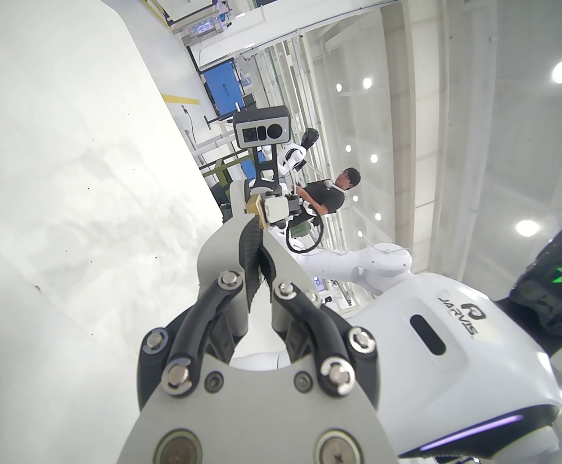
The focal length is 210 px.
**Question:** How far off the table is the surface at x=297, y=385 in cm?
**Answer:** Its height is 17.6 centimetres.

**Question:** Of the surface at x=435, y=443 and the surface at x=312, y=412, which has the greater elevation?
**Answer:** It's the surface at x=435, y=443.

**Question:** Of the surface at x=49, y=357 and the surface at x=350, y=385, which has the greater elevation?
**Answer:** The surface at x=350, y=385 is higher.

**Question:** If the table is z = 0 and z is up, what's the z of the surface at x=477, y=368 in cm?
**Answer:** It's 37.2 centimetres up.

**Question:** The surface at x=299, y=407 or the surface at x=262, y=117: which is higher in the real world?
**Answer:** It's the surface at x=262, y=117.

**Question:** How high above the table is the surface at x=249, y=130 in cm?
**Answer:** Its height is 18.8 centimetres.

